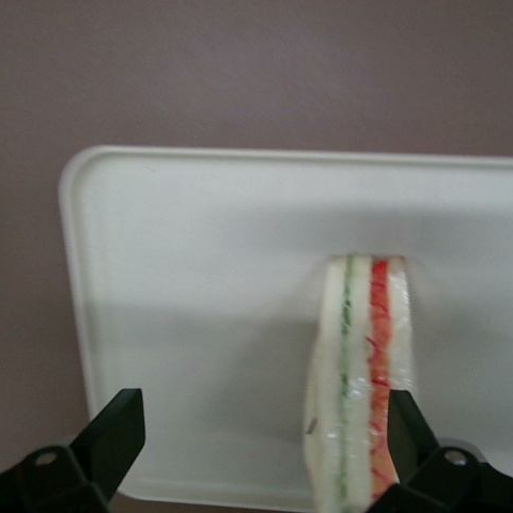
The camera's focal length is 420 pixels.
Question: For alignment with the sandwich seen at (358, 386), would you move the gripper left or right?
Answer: right

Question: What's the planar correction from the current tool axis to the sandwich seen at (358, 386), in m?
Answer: 0.044 m to the right, 0.023 m down

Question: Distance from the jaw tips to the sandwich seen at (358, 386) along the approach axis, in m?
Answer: 0.054 m

